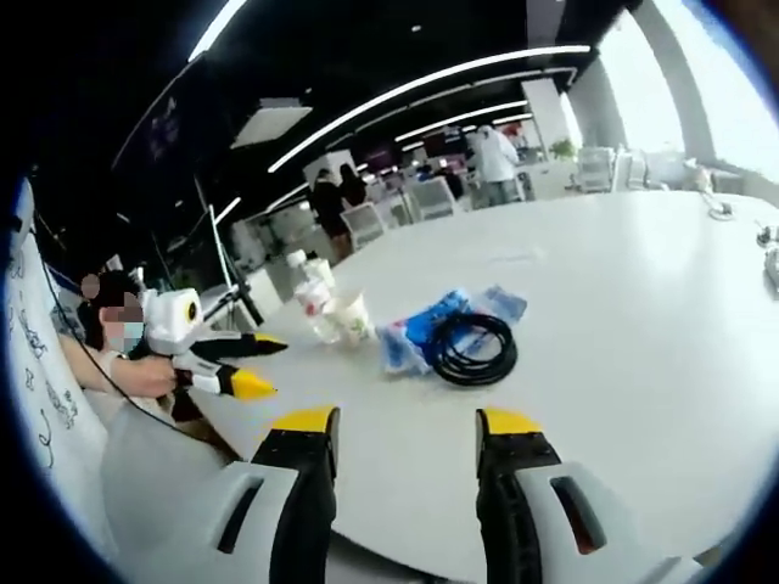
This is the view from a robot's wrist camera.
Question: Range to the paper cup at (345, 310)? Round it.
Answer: 38 cm

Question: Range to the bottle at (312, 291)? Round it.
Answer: 42 cm

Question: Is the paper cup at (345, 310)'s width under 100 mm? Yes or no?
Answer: Yes

